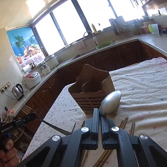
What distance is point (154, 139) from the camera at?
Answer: It's roughly 15.4 centimeters from the lens.
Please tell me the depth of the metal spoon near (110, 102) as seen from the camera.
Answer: It's roughly 10.5 centimeters from the lens.
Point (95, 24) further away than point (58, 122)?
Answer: yep
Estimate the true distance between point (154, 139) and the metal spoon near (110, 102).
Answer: About 19.8 centimeters.
